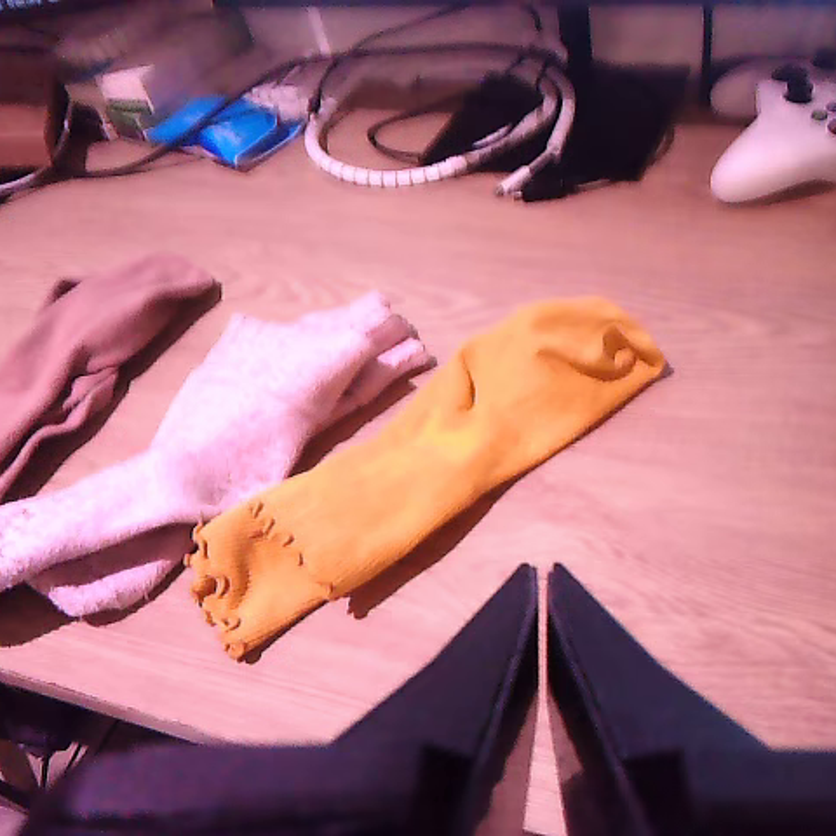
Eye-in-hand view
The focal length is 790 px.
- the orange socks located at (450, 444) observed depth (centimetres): 38.9
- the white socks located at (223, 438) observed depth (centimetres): 40.2
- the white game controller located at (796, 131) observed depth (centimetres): 50.7
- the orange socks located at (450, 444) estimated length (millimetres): 251
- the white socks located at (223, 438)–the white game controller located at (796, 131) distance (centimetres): 39.4
